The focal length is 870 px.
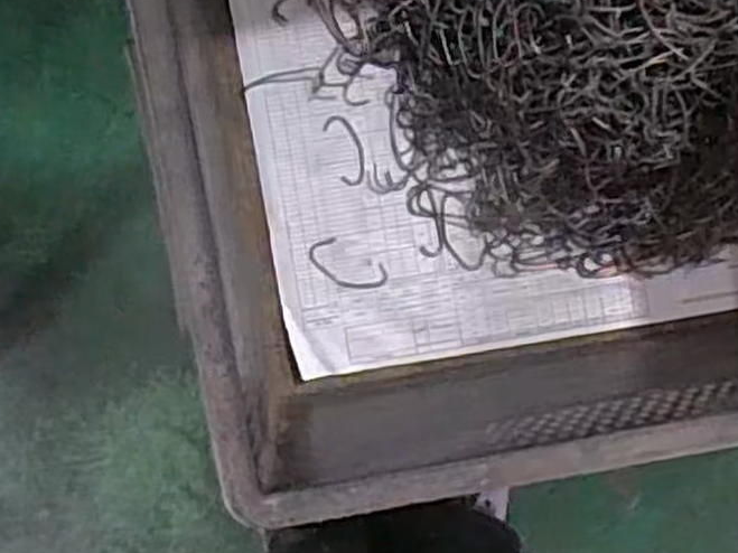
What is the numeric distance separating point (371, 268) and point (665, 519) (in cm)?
67.5

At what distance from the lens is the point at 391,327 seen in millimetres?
410

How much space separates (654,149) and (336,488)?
0.195m

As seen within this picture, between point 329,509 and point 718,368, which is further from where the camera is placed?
point 718,368

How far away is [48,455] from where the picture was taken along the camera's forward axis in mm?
917

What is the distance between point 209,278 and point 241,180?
11.0 centimetres

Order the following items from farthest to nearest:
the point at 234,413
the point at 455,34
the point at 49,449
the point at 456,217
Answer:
the point at 49,449, the point at 456,217, the point at 455,34, the point at 234,413

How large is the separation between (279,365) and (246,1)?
0.167 meters

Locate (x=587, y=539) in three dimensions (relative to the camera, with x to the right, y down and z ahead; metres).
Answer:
(0.230, 0.277, 0.930)

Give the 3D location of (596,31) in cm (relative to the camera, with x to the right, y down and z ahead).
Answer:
(9.6, -10.4, 37.0)

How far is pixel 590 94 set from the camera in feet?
1.222

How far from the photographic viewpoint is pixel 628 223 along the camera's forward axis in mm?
403

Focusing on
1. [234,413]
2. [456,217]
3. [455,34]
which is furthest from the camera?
[456,217]

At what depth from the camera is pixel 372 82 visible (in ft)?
1.303

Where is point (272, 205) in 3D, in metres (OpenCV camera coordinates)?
(-0.044, -0.033, 0.400)

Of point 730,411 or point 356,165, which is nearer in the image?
point 730,411

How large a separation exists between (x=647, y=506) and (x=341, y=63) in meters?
0.712

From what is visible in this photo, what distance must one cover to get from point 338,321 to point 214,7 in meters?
0.153

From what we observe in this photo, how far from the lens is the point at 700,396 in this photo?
1.074 ft

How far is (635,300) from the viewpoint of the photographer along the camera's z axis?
0.420 meters

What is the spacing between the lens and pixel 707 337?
16.81 inches

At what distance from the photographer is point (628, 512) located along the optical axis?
3.070ft

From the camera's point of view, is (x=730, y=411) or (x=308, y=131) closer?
(x=730, y=411)
